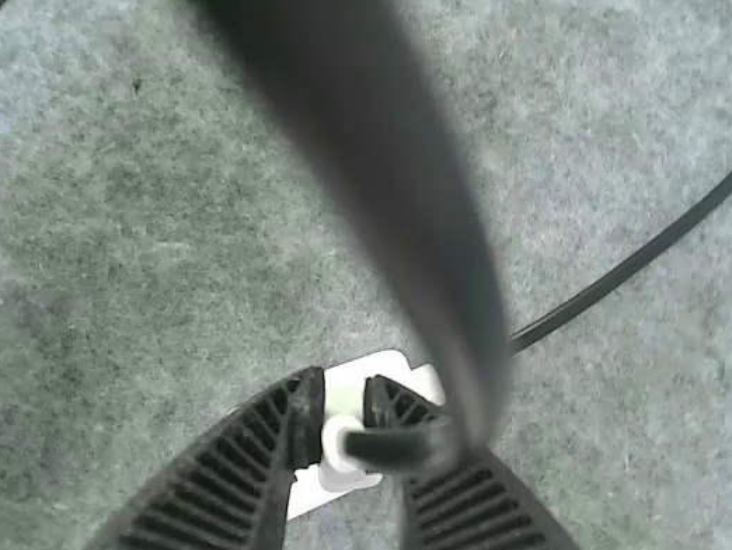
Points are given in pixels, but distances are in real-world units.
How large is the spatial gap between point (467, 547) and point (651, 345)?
132 mm

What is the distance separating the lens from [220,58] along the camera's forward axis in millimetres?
183

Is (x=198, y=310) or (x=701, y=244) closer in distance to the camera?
(x=198, y=310)

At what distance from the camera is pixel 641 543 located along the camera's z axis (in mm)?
186

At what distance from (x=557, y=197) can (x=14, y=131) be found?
0.505 ft

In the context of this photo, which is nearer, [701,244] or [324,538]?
[324,538]

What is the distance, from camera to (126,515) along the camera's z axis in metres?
0.087

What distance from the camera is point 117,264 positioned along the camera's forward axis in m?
0.173

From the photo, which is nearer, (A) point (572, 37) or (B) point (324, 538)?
(B) point (324, 538)

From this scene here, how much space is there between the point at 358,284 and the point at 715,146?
127mm

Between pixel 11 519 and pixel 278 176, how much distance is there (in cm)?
11.2

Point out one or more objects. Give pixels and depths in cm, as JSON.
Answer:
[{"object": "white plug", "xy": [337, 445], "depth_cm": 11.6}]

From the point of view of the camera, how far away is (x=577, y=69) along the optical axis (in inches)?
7.85

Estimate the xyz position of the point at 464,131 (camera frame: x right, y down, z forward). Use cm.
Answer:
(3.0, -4.3, 19.1)

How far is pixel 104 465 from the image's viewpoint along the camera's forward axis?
0.167 meters

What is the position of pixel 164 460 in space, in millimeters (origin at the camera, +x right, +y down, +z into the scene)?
(-53, 49, 169)

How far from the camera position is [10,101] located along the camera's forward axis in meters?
0.174

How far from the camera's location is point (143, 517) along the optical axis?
87mm
